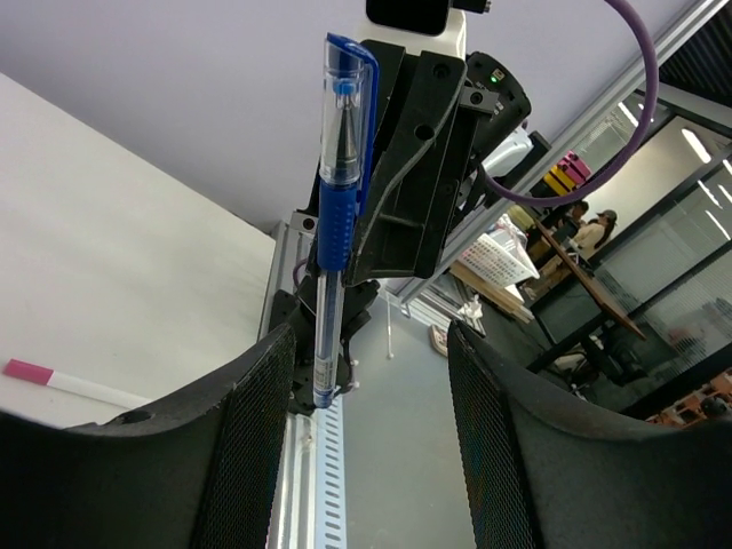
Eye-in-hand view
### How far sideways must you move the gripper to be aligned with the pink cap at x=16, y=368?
Best guess: 28 centimetres to the left.

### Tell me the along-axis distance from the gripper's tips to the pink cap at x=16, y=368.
9 centimetres or so.

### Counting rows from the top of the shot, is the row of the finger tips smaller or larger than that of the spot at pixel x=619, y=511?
The row number is smaller for the finger tips.

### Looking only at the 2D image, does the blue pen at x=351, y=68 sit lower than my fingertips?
No.

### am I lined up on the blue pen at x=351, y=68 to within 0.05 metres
No

